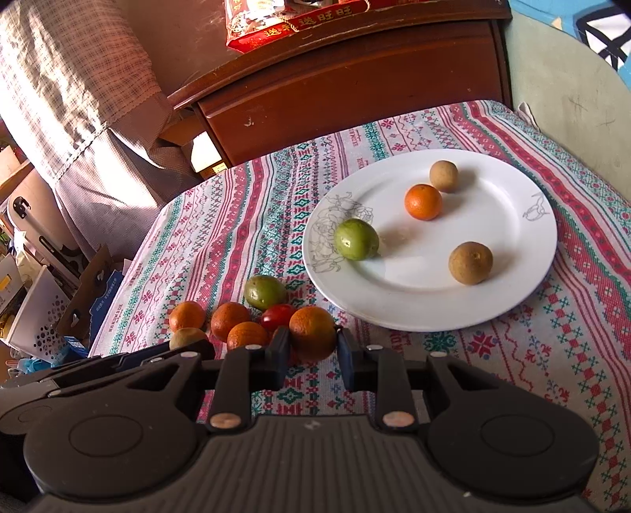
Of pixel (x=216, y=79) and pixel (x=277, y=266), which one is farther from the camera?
pixel (x=216, y=79)
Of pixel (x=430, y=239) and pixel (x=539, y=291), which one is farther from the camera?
pixel (x=430, y=239)
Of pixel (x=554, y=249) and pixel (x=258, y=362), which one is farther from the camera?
pixel (x=554, y=249)
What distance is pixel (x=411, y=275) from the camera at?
19.2 cm
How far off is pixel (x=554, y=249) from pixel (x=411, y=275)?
10.4 cm
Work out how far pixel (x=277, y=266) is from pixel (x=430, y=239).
12.9 cm
